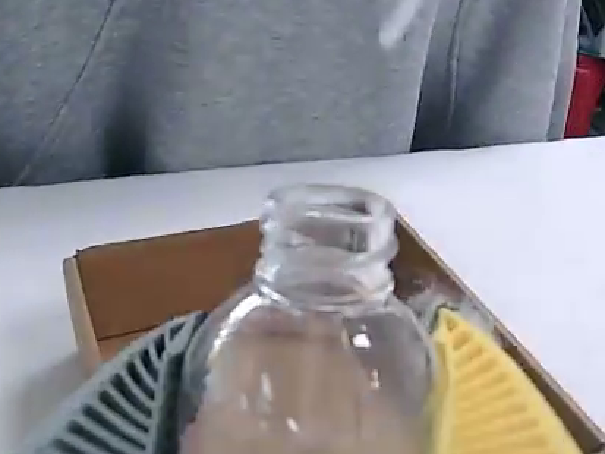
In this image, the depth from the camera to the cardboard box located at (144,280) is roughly 318 mm.
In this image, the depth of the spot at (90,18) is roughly 396 mm.
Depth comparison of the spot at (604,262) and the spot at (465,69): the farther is the spot at (465,69).
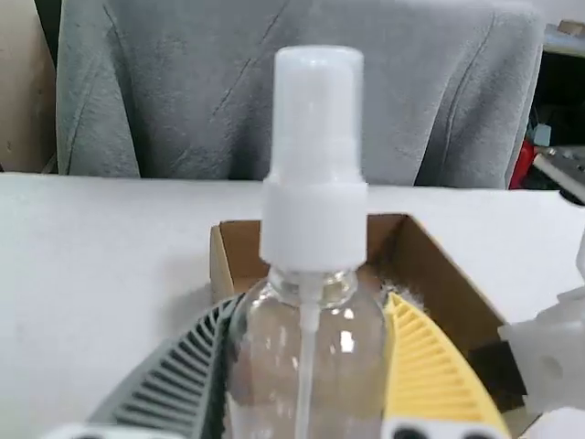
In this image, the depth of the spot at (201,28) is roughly 376 mm.
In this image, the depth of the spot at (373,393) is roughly 91 mm.
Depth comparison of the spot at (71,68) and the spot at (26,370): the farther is the spot at (71,68).
